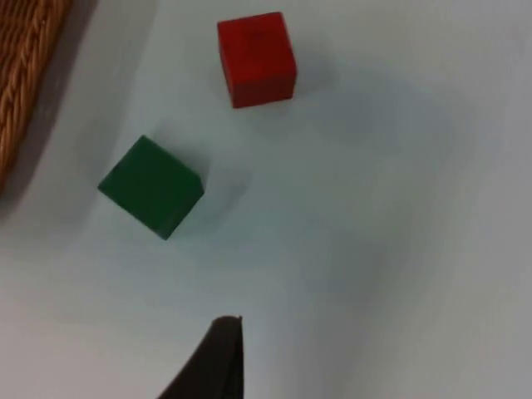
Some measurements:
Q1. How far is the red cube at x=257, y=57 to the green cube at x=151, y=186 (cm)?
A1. 12.0

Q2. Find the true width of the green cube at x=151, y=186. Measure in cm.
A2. 6.2

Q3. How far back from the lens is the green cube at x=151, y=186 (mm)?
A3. 345

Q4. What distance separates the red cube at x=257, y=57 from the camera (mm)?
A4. 366

